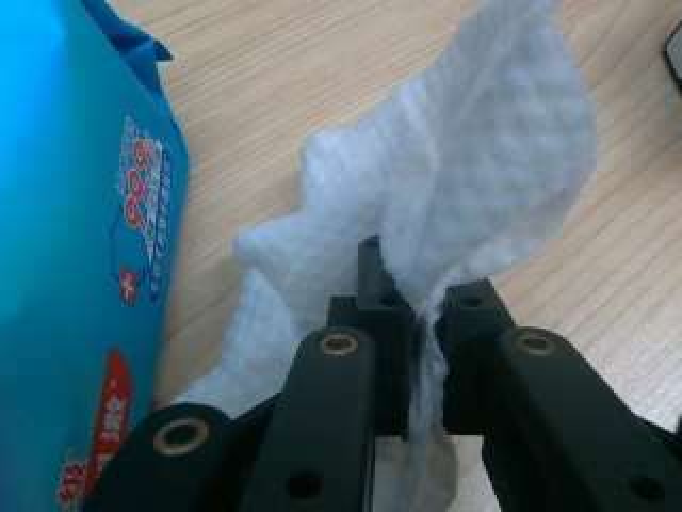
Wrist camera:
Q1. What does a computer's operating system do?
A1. It manages the computer's hardware and lets other programs run on it.

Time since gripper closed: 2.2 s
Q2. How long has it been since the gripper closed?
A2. It has been 2.2 seconds since the gripper closed.

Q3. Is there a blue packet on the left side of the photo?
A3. Yes, there is.

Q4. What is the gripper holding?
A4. The gripper is holding a crumpled white wipe.

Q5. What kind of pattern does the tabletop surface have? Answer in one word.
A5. Woodgrain

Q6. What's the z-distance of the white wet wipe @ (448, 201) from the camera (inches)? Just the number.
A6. 3.0

